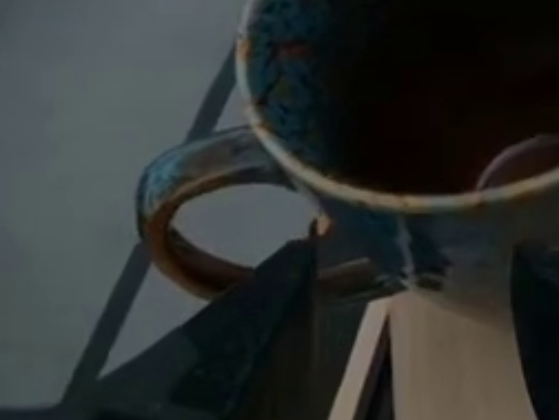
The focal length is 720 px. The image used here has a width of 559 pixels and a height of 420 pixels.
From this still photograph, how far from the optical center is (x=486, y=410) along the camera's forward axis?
197 millimetres

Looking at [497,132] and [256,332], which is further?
[497,132]

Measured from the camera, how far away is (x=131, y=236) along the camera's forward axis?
171.7 cm

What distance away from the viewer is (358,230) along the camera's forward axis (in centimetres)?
12.3

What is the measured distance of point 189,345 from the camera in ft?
0.243

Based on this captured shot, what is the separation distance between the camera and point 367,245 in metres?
0.127

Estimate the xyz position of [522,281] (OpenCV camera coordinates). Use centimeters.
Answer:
(3.4, 1.0, 9.9)

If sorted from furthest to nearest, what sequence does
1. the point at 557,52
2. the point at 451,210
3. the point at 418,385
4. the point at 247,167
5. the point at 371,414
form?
1. the point at 371,414
2. the point at 418,385
3. the point at 557,52
4. the point at 247,167
5. the point at 451,210

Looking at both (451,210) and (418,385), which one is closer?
(451,210)

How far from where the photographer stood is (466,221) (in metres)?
0.108

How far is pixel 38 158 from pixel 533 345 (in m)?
2.040

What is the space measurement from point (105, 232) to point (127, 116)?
13.58 inches

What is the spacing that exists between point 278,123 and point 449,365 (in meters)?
0.107

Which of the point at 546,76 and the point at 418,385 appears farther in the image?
the point at 418,385

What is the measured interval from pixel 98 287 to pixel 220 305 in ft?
5.433

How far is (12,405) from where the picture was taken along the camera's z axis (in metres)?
1.633

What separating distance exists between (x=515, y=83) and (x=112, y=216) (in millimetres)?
1659

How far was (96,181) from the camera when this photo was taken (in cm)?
186.4

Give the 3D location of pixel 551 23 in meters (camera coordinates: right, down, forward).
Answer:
(0.067, -0.046, 0.167)

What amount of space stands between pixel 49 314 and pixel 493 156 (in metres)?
1.644

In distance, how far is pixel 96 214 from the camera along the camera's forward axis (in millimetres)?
1804

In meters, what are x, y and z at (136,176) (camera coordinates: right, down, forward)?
(-0.344, -0.084, 1.808)

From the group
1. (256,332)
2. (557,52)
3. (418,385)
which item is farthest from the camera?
(418,385)
